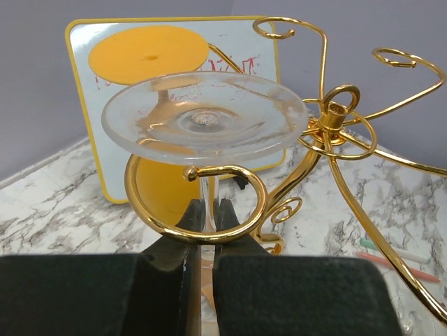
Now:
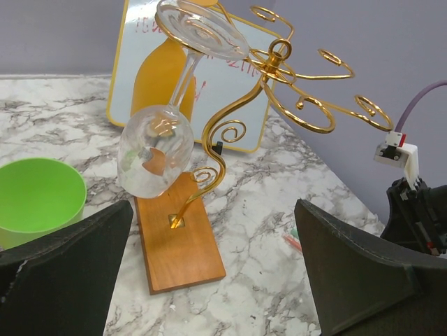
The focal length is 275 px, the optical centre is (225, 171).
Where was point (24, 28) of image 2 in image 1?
out of view
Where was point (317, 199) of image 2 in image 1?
[370, 185]
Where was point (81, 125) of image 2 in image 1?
[83, 219]
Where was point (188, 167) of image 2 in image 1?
hidden
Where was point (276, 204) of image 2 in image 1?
[330, 215]
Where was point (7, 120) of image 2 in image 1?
[0, 254]
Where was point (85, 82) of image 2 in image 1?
[68, 159]
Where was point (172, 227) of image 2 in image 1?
hidden
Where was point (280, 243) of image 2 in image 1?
hidden
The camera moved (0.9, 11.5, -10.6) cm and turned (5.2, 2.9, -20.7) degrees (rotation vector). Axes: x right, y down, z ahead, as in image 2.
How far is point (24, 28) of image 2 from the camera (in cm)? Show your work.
Same point in image 1: out of view, so can't triangulate
Depth by eye ≈ 50.1 cm
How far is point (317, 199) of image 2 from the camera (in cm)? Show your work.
Same point in image 1: (370, 185)
Lens distortion: small
Without the rotation = (370, 185) rotated by (-5.2, -2.9, 20.7) degrees = (337, 257)
Shift in y = 257 − 199 = 58 px
Pixels from centre = 257 − 171 = 86 px
Depth = (focal length × move down − pixels from centre × move ahead) / shift = (275 × 11.5 − 86 × (-10.6)) / 58 = (3162.5 − (-911.6)) / 58 = 4074.1 / 58 = 70.2 cm
